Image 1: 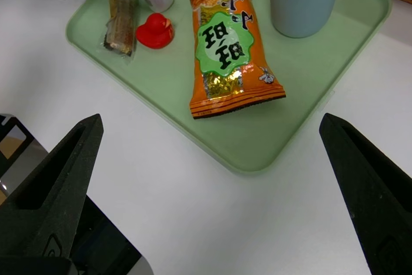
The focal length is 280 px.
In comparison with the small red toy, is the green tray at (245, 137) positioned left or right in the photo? right
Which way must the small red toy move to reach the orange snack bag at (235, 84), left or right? right
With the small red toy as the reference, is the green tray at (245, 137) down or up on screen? down
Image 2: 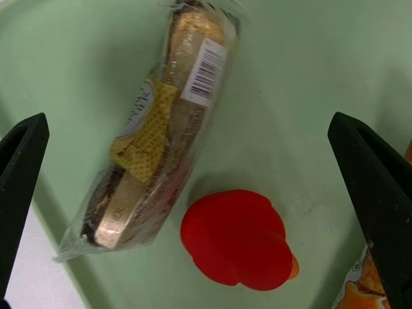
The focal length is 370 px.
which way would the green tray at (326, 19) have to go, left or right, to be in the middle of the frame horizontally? left
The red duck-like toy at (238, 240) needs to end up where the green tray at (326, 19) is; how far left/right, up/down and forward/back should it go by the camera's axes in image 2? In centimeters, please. 4.8 cm to the right, 10.2 cm up and 2.0 cm forward
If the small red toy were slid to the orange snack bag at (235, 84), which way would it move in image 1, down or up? down
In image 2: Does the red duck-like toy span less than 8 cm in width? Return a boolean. true
